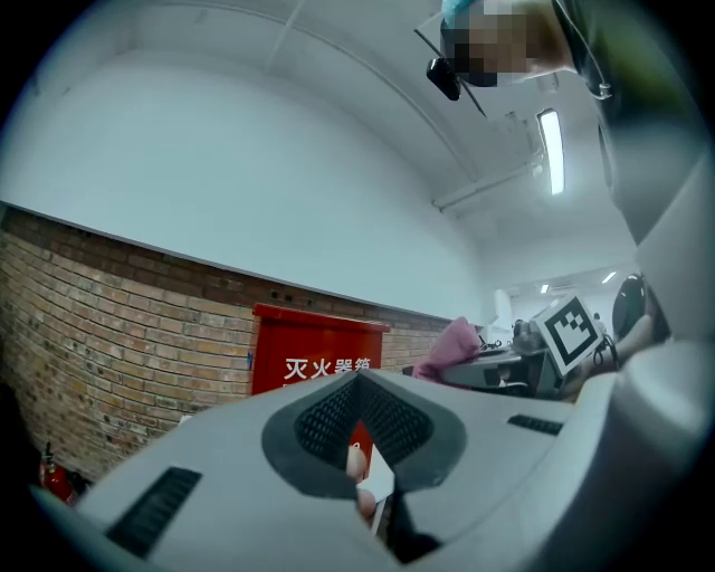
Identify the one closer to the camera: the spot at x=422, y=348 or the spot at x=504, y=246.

the spot at x=422, y=348

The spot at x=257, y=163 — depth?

68 centimeters

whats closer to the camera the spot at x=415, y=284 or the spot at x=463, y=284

the spot at x=415, y=284

